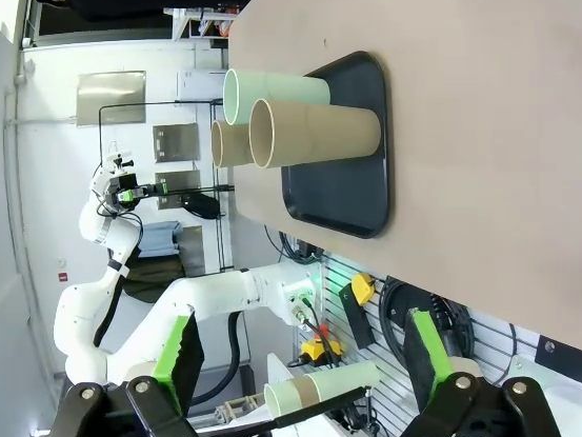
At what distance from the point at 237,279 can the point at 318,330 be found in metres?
0.247

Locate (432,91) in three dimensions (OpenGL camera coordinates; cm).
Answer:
(16.0, 14.5, -39.6)

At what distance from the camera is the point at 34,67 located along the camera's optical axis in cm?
341.5

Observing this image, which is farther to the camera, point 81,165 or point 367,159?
point 81,165

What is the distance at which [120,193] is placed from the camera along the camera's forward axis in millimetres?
880

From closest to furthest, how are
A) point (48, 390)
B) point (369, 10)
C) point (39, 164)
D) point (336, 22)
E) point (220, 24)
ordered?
point (369, 10) → point (336, 22) → point (220, 24) → point (39, 164) → point (48, 390)

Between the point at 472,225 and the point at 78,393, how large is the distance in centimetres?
37.7

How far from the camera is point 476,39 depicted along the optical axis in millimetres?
325

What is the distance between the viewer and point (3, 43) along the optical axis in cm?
281.5

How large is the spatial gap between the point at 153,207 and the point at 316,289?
3563 millimetres

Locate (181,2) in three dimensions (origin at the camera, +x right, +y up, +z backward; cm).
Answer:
(-69.6, 136.2, -207.4)

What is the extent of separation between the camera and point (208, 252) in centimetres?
442.4

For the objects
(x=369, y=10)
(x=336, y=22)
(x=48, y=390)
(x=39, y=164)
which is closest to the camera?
(x=369, y=10)

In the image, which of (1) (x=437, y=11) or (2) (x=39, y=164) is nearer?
(1) (x=437, y=11)

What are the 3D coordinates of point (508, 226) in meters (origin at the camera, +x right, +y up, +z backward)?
(0.209, -0.008, -0.325)

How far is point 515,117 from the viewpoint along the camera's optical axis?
30.3cm

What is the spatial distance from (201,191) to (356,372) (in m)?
3.776

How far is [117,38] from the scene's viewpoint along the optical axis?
3.743 meters

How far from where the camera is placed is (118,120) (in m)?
3.875

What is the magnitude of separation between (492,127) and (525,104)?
46 mm

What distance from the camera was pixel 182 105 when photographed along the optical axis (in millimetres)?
4093

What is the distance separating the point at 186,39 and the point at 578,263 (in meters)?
4.496

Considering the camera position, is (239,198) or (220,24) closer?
(239,198)
